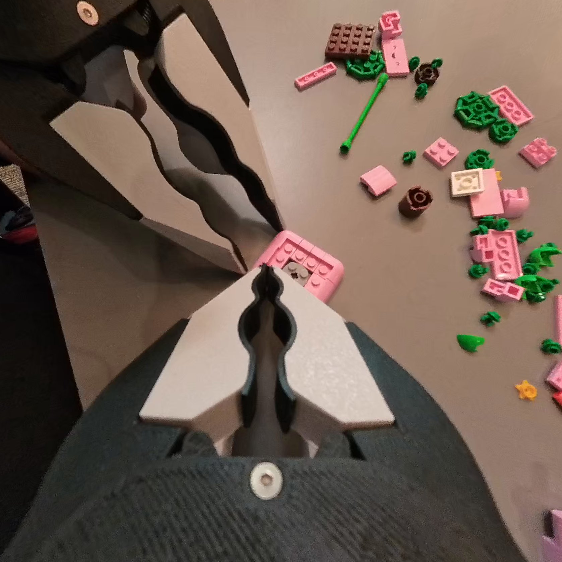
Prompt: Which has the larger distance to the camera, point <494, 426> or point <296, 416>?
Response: point <494, 426>

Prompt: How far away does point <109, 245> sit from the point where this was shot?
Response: 165 mm

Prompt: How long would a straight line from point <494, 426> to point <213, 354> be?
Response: 158 mm

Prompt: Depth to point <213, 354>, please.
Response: 80 mm

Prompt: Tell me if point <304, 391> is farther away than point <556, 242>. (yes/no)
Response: no

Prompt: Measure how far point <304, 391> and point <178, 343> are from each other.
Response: 42 mm

